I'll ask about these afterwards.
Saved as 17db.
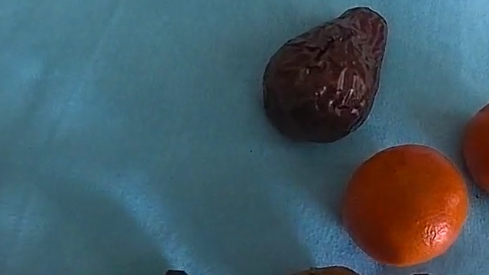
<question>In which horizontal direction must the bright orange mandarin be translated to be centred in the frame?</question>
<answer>left</answer>
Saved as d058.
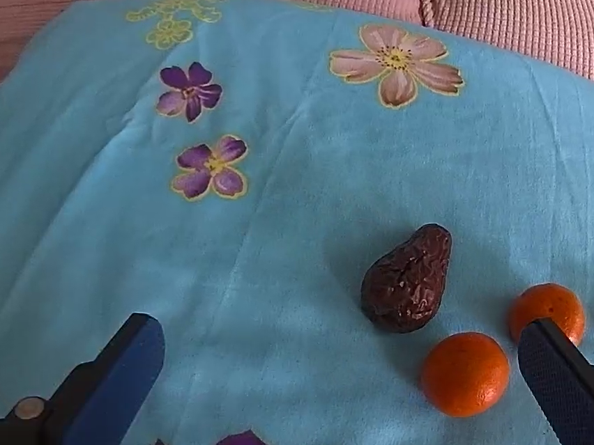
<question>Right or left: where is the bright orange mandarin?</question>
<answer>right</answer>
